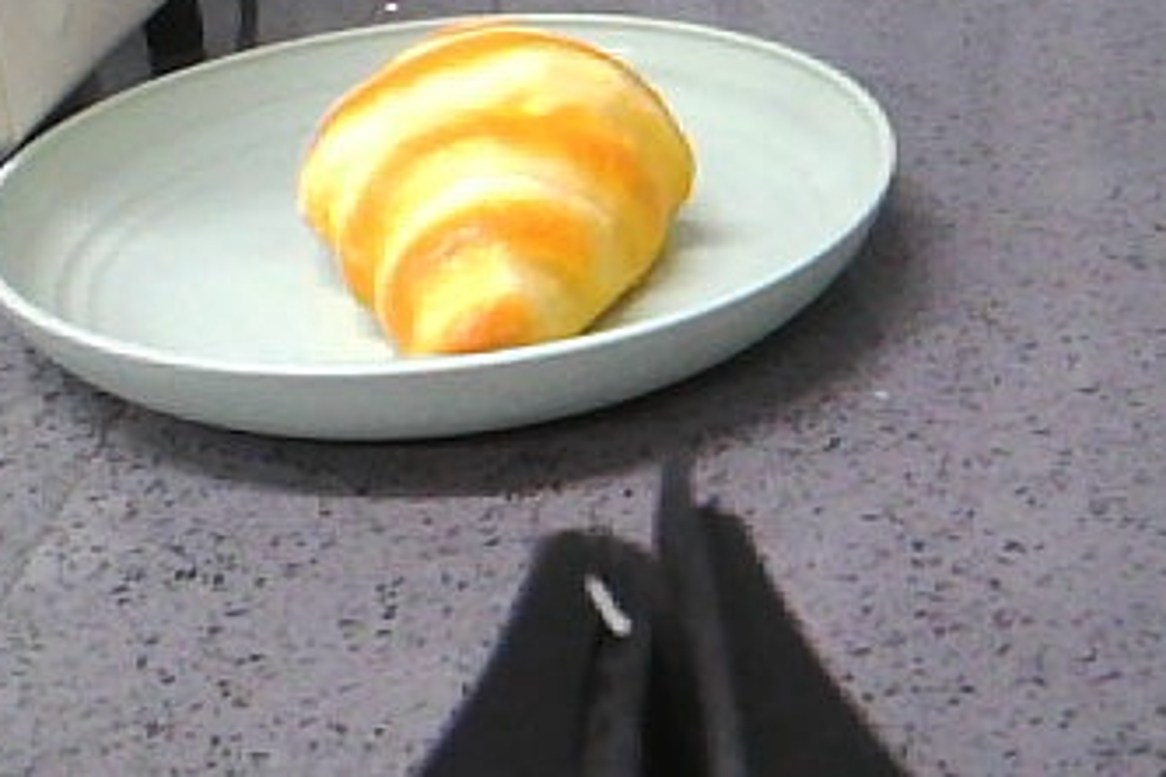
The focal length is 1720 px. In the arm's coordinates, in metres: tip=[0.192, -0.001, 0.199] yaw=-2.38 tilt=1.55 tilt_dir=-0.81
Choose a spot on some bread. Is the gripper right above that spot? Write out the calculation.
Bread: pixel (498, 183)
Where the gripper would land: below the image
Offset right in the image ≈ -0.031 m
Offset up in the image ≈ 0.211 m
Image right, in the arm's axes = (cos(yaw), sin(yaw)) = (cos(-2.38), sin(-2.38)) = (-0.724, -0.690)
Image up, in the arm's axes = (-sin(yaw), cos(yaw)) = (0.690, -0.724)
Move = offset right * image right + offset up * image up = -0.031 * (-0.724, -0.690) + 0.211 * (0.690, -0.724) = (0.168, -0.131) m
Goal = tip + move = (0.192, -0.001) + (0.168, -0.131) = (0.360, -0.132) m
Length of the move = sqrt(0.168^2 + (-0.131)^2) = 0.213 m
Lined up (within 0.02 m)? 0.213 >= 0.02, so no
